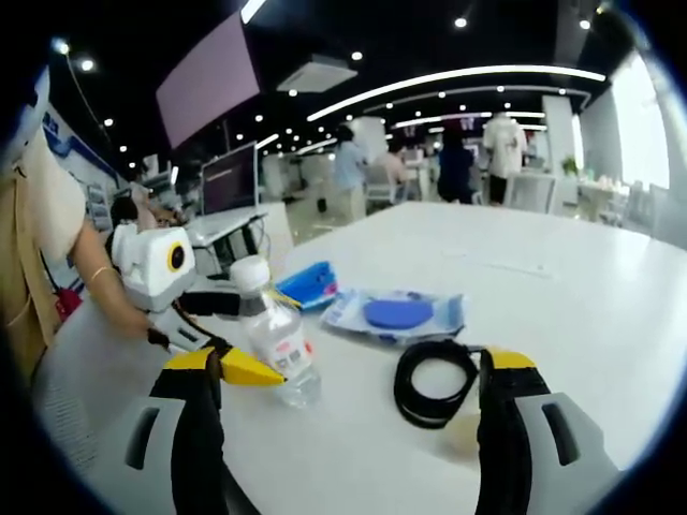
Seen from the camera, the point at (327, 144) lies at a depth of 5.07 m.
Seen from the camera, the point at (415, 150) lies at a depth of 3.21 m.
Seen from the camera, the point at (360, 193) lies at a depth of 3.21 m.
